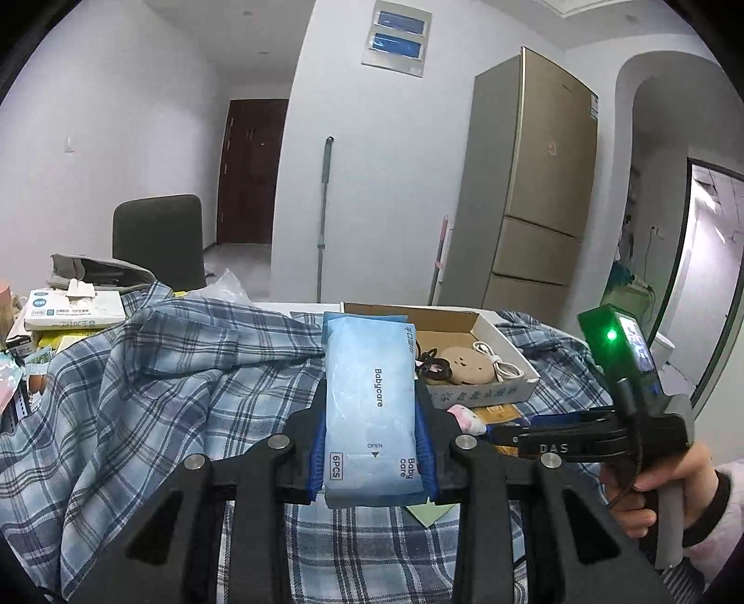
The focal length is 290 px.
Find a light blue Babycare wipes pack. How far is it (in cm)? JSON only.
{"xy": [370, 409], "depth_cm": 9.8}
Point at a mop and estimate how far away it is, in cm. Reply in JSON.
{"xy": [323, 219], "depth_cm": 134.6}
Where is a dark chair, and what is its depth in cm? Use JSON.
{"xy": [161, 237], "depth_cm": 74.8}
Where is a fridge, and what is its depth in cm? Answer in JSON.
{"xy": [535, 186], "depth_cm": 95.2}
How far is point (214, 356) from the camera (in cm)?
26.6
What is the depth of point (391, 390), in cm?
10.3
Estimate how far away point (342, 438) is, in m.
0.091
